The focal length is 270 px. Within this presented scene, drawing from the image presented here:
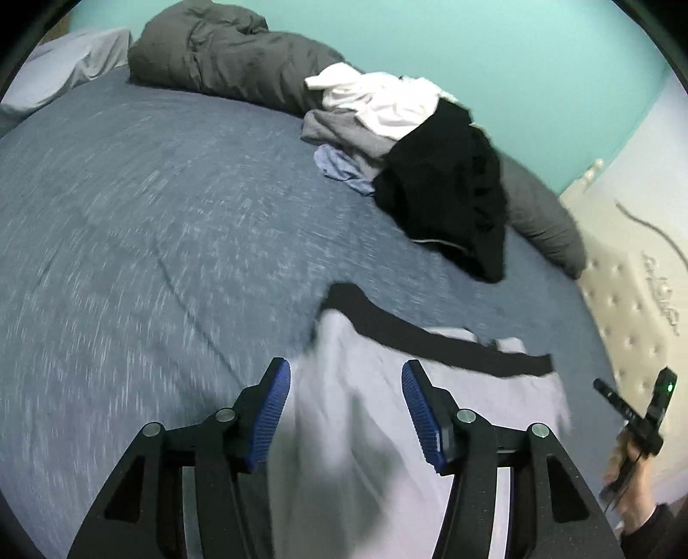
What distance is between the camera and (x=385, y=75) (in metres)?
0.44

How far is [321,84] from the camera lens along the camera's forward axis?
0.42m

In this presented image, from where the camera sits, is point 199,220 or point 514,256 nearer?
point 199,220

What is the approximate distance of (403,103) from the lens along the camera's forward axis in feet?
1.33

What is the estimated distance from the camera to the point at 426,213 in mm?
375

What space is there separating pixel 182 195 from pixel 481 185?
0.47 meters

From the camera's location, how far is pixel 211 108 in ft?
1.25

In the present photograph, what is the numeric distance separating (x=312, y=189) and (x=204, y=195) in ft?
0.51

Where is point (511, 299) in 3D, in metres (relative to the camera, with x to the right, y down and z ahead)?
(0.349, 0.017, 0.474)

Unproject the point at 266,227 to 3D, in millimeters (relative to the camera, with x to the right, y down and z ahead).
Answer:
(-85, -70, 275)

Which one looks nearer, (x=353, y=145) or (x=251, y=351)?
(x=251, y=351)

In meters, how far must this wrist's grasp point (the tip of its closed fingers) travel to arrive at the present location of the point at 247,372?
0.09

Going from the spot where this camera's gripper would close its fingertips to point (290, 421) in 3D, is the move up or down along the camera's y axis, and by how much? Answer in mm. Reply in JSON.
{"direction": "down", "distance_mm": 59}

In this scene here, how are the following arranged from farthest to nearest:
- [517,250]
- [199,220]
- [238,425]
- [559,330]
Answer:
[517,250], [559,330], [199,220], [238,425]

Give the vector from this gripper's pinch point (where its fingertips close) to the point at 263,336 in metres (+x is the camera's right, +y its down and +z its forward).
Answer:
(-0.065, 0.001, 0.075)

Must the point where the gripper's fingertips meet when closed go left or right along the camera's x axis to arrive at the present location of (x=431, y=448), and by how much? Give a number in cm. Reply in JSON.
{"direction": "right", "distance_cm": 2.9}

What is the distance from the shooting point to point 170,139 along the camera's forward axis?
286 millimetres

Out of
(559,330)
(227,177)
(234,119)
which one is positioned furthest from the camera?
(559,330)

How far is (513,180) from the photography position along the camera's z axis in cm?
67.7

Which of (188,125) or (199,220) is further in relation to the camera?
(188,125)

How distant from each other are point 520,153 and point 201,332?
123.0cm

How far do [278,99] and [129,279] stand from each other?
1.602 ft

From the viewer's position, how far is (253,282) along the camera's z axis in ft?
0.75

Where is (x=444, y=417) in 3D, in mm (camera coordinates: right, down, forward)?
(34, 42, 77)

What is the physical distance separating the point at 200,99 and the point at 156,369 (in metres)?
0.55

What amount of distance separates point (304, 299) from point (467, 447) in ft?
0.66

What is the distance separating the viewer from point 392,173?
392 mm
